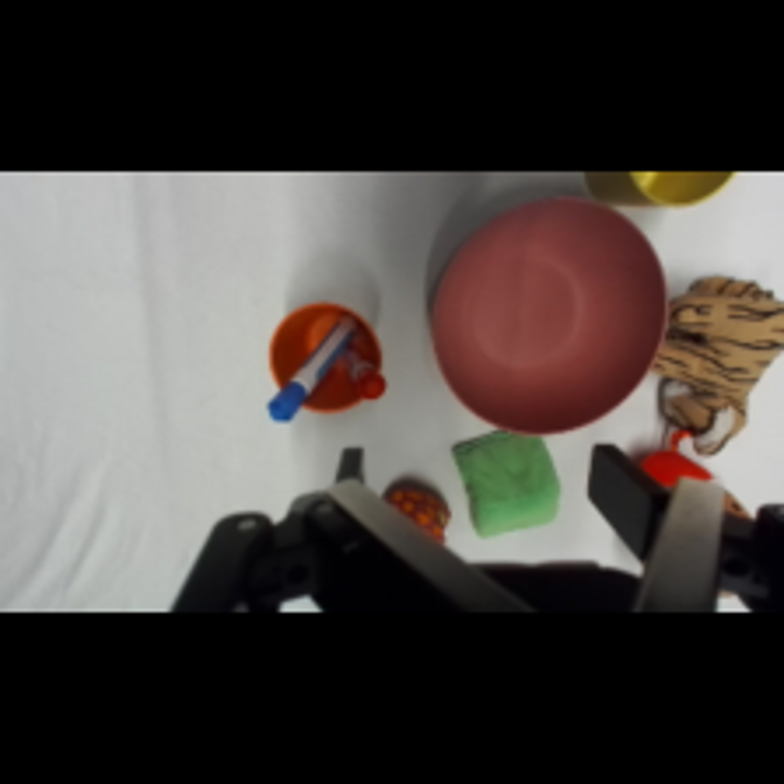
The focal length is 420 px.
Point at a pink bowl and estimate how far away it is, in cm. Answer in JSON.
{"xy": [554, 313], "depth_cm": 37.0}
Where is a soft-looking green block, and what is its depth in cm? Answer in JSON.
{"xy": [509, 481], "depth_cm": 38.0}
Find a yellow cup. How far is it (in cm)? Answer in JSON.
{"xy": [617, 190], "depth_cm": 29.8}
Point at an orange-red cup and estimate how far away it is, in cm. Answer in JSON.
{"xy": [299, 323], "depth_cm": 32.4}
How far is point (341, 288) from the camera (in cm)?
36.4
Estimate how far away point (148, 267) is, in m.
0.356
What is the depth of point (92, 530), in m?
0.419
